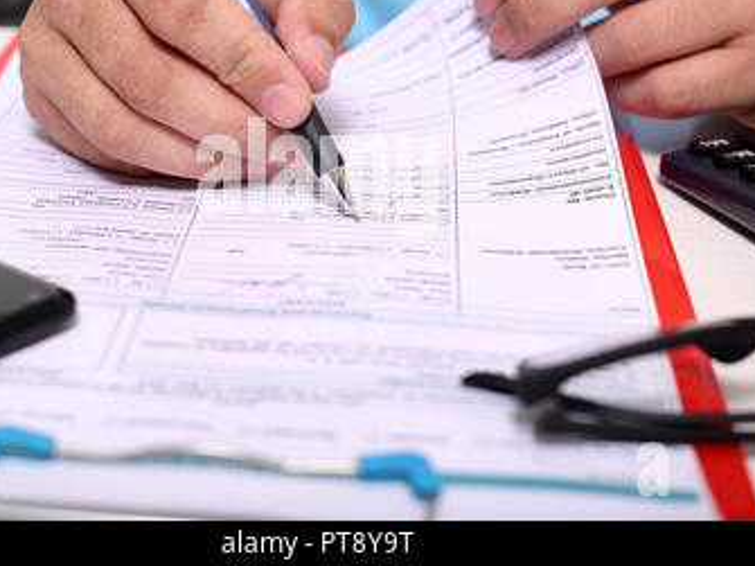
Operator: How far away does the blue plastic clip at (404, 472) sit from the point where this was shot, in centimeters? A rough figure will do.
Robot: 35 centimeters
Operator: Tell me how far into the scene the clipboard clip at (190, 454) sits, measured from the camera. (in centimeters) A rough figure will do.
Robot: 35 centimeters
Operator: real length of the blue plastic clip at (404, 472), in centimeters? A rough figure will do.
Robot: 2 centimeters
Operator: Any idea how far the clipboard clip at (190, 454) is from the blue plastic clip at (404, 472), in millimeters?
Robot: 52 millimeters
